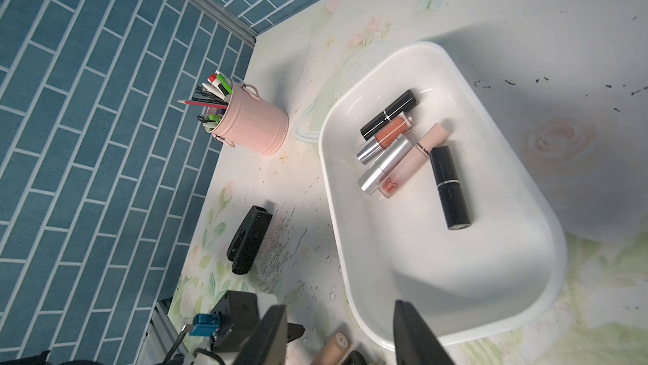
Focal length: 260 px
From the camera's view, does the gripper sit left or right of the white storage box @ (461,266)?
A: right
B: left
B
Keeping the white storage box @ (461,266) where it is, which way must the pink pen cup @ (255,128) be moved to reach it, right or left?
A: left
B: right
B
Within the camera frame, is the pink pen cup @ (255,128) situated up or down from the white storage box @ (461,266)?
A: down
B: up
B
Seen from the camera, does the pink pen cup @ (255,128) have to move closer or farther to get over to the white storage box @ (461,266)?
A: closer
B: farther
A
